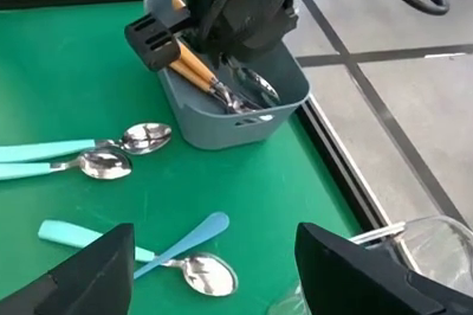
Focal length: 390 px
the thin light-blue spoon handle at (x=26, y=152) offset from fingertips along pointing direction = 27.8 centimeters
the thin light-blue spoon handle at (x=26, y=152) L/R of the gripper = Left
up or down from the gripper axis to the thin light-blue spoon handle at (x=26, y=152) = Down
